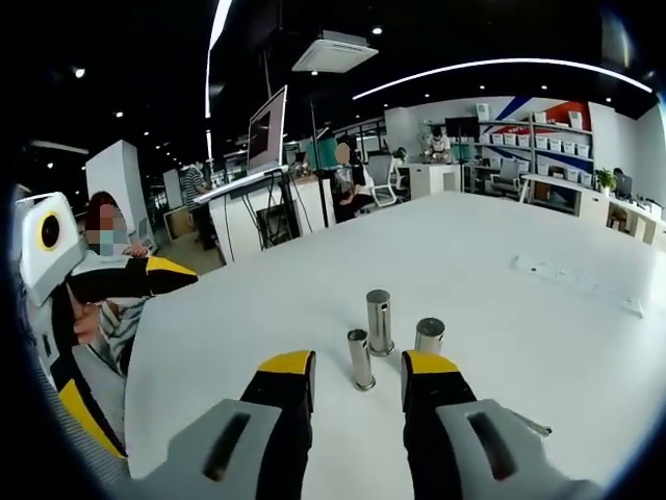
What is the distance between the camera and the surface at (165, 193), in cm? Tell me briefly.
The camera is 335.7 centimeters from the surface at (165, 193).
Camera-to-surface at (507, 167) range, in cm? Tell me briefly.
I'd estimate 340.2 centimeters.
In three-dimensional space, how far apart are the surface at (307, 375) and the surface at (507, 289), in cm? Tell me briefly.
~28.6 centimeters
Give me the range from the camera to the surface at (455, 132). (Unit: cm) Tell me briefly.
Around 299.6 centimeters.
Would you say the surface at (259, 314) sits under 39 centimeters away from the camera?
yes
